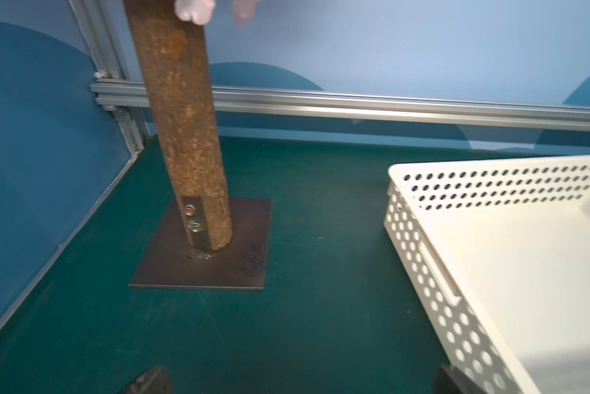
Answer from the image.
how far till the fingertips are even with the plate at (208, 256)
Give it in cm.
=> 19 cm
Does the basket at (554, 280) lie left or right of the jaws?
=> Right
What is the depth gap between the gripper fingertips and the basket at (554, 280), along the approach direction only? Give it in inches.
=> 7 in
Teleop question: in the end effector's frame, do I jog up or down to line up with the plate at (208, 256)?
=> Down
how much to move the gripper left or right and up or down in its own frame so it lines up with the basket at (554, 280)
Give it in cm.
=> Right: 28 cm, down: 11 cm
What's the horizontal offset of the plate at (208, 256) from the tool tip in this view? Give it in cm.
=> Left: 11 cm
